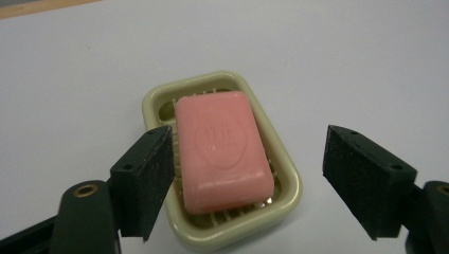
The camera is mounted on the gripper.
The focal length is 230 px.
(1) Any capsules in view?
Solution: Nope
(2) How far does the soap extend at its longest? (Unit: centimetres) Number only.
Solution: 8.1
(3) At which pixel can you see the dish, and how far away, in centimetres?
Solution: <288, 175>, 14.8cm
